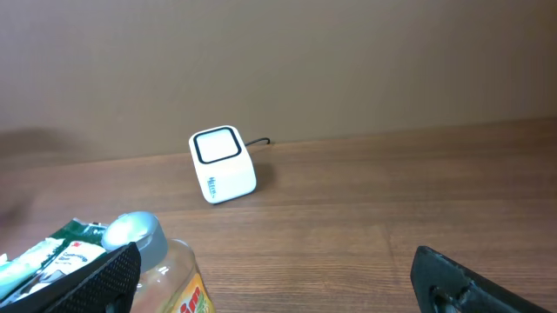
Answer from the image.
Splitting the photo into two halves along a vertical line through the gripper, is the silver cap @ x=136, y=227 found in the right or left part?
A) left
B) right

A

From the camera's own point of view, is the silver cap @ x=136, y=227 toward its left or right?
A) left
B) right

A

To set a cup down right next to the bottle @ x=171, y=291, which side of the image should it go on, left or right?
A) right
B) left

B

